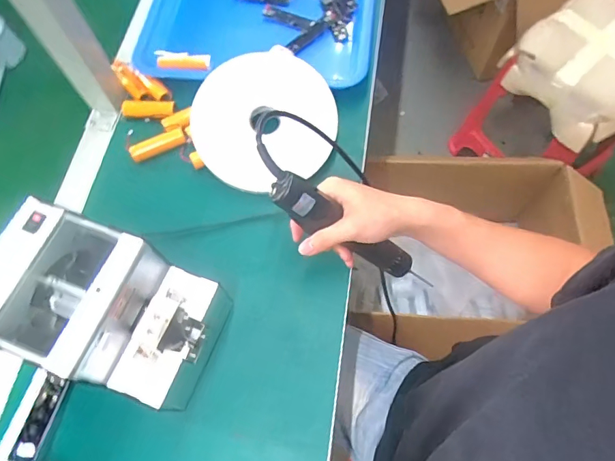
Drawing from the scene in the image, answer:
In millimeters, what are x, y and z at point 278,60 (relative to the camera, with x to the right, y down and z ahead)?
(-36, -214, 550)

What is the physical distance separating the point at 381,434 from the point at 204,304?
318mm

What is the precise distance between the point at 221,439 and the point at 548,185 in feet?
3.142

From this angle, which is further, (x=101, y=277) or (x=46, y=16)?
(x=46, y=16)

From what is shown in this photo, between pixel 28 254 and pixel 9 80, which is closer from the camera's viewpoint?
pixel 28 254

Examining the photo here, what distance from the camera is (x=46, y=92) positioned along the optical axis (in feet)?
2.309

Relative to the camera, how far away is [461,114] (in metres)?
1.609

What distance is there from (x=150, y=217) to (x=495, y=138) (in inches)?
48.37

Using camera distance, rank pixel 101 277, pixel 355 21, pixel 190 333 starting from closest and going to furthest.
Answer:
pixel 101 277 → pixel 190 333 → pixel 355 21

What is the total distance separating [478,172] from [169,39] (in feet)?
2.380

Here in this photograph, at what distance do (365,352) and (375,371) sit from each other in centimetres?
3.3

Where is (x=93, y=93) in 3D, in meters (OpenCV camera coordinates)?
(-0.284, -0.182, 0.580)

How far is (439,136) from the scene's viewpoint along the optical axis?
1662mm

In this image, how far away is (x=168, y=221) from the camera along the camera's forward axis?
538 mm

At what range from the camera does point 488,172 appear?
1.023 meters

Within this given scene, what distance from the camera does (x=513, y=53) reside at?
3.526ft

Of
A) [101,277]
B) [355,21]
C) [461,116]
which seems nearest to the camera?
[101,277]

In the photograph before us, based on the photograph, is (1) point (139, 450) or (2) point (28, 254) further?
(1) point (139, 450)

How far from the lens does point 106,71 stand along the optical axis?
581 millimetres

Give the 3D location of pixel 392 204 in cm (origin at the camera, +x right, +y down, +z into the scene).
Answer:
(9.0, -2.7, 46.3)

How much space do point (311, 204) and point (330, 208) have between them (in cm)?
2.5

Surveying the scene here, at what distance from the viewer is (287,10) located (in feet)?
2.190

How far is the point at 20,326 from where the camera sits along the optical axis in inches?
15.47
